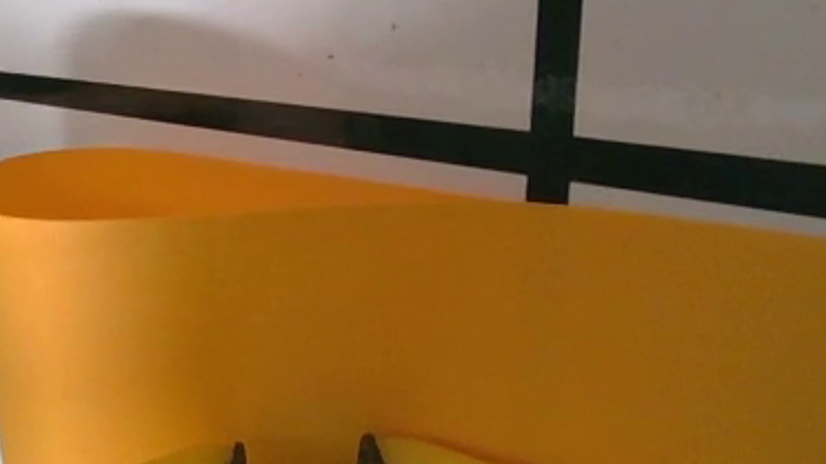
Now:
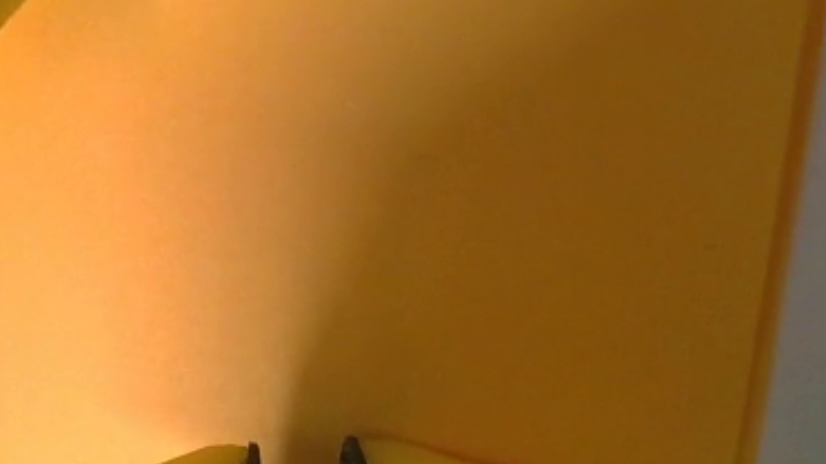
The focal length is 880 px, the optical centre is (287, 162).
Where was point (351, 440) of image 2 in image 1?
on the gripper
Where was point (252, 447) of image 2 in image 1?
on the gripper
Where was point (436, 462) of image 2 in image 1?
on the gripper
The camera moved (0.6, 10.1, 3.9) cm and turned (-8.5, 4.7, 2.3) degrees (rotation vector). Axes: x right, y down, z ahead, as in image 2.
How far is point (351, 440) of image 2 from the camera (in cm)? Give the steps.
In image 1: it moves with the camera, so can't triangulate
Depth: about 8.8 cm
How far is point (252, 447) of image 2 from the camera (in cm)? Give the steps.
In image 1: it moves with the camera, so can't triangulate
Depth: about 9.1 cm
